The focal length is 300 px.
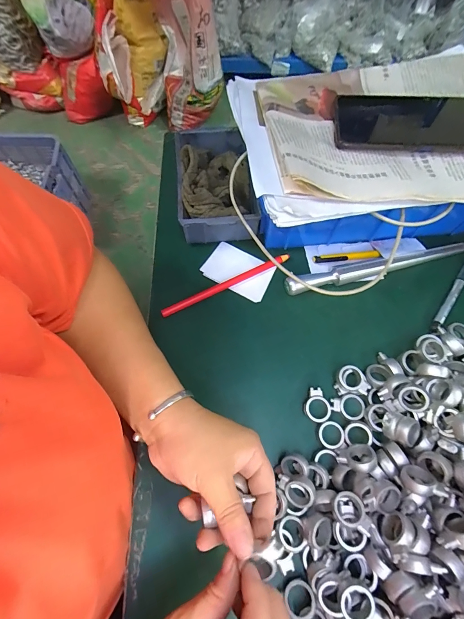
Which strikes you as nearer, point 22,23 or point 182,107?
point 182,107

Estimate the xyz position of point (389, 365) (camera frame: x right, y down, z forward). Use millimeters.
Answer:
(166, 59, 319)

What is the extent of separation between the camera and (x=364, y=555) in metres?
0.248

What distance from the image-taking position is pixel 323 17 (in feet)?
4.144

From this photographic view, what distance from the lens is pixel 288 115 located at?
1.055ft

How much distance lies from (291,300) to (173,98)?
1.516 meters

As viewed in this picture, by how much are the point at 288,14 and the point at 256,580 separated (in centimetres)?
184.7

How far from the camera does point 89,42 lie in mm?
1500

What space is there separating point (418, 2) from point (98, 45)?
1.390m

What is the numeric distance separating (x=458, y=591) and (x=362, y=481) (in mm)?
87

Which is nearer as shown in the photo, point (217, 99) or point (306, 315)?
point (306, 315)

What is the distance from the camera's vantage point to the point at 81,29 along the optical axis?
1535mm

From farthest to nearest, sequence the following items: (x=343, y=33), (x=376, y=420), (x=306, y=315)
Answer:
(x=343, y=33) > (x=306, y=315) > (x=376, y=420)

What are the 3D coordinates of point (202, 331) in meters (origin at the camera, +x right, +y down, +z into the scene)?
(-0.035, 0.025, 0.352)

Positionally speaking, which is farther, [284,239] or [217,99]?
[217,99]

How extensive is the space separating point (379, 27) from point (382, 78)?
4.594ft

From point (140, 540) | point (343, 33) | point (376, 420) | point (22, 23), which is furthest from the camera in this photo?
point (22, 23)

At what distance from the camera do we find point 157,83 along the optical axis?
1.460 m

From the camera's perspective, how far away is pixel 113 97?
1605 mm

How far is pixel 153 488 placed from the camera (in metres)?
0.294

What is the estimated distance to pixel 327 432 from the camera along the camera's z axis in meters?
0.307

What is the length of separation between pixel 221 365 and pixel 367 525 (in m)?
0.190

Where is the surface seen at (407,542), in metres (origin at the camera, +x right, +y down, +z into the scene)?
(0.136, 0.181, 0.236)
